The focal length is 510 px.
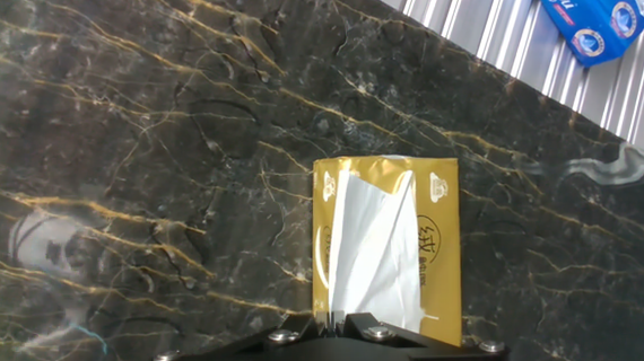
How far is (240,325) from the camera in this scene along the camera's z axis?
34.2 centimetres

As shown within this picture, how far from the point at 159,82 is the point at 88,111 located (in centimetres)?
4.5

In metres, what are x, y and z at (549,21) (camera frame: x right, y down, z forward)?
(0.206, -0.144, 0.458)

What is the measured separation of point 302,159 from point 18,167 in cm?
17.0

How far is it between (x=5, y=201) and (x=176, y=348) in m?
0.131

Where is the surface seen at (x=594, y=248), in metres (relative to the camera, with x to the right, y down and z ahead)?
(0.255, 0.064, 0.471)

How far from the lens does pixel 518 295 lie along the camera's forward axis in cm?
43.4

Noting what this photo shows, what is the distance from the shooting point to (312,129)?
364 mm

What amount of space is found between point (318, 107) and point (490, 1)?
0.622 ft

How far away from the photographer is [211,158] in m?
0.336

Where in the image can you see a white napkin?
(370, 247)

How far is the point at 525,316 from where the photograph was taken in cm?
43.7

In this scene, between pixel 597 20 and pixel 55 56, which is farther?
pixel 597 20

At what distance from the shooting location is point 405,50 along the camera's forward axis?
0.395 m

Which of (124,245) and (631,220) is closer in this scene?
(124,245)

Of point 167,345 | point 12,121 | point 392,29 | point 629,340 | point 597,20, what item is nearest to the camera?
point 12,121

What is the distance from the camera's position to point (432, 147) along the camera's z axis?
15.88 inches

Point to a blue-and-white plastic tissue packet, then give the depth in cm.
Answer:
(591, 9), 42.4 cm

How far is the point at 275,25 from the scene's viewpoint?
355mm

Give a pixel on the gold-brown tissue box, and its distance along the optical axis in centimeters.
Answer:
(437, 263), 33.2 centimeters
